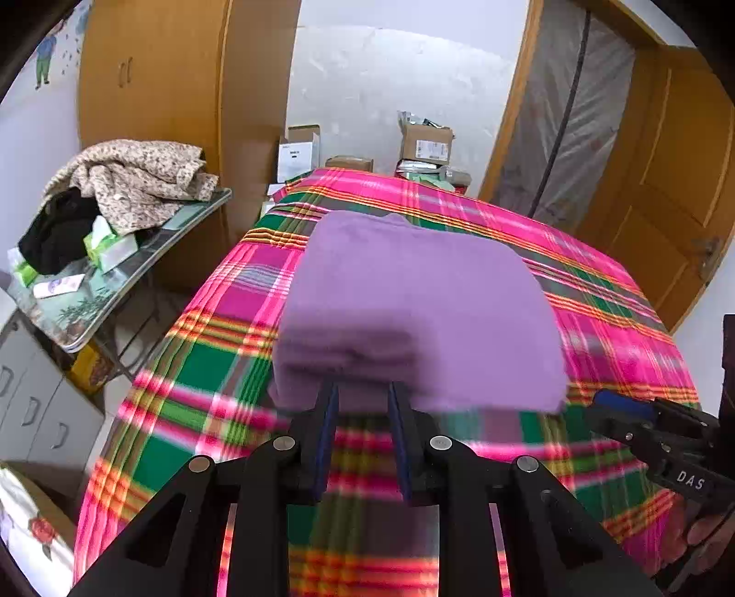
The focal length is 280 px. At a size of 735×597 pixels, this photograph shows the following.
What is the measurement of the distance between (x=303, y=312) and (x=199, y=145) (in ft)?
2.748

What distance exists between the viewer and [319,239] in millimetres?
221

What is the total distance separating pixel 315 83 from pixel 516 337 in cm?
130.7

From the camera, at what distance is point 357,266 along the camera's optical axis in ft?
0.659

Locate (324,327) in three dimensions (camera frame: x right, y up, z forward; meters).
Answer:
(-0.024, -0.007, 0.159)

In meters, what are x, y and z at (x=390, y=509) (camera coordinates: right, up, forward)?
(0.014, -0.107, 0.129)

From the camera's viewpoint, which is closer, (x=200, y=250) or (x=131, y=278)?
(x=131, y=278)

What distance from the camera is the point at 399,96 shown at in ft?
3.062

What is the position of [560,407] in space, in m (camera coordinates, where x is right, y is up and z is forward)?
(0.165, -0.078, 0.189)

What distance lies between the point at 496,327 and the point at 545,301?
0.258 ft

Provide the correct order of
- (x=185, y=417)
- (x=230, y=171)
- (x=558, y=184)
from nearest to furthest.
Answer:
1. (x=185, y=417)
2. (x=230, y=171)
3. (x=558, y=184)

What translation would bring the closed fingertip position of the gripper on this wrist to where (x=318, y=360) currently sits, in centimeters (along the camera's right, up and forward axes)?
(-2.5, 1.1, 1.9)

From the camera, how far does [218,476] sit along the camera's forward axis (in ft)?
0.217

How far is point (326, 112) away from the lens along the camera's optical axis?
101.5cm

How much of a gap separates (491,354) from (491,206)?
1.411 feet

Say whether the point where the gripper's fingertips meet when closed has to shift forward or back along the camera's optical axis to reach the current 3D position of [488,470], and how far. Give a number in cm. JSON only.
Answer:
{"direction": "back", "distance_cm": 6.3}

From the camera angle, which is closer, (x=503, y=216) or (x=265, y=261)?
(x=265, y=261)

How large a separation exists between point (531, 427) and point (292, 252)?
265mm

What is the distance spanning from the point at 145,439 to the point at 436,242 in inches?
10.54

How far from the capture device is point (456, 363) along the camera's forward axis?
0.163 meters

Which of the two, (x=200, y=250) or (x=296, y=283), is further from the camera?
(x=200, y=250)

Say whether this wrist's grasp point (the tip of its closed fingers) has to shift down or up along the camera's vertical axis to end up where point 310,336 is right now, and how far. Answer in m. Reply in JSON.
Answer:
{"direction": "up", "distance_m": 0.023}

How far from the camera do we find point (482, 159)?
42.00 inches

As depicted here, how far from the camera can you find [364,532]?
0.119 metres

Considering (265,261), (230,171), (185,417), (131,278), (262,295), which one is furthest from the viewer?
(230,171)

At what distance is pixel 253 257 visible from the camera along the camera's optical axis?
0.258 metres

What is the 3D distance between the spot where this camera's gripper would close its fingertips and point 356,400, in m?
0.027
